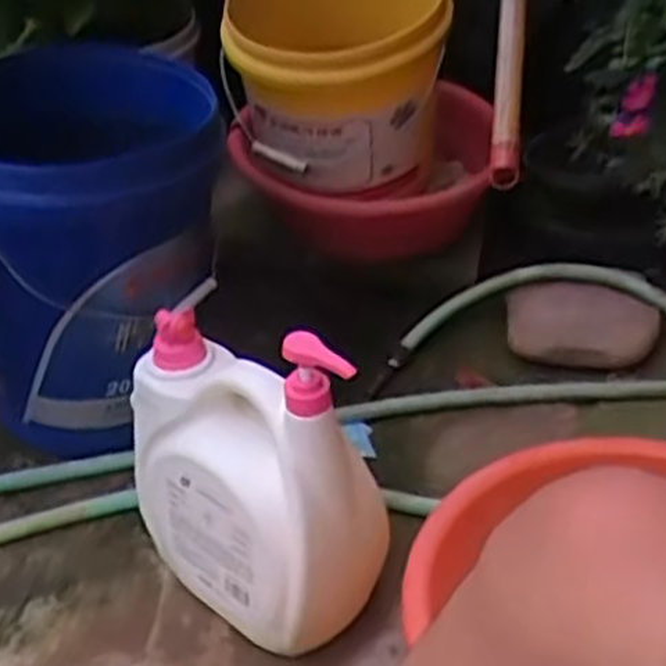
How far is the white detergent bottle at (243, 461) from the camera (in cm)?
82.8
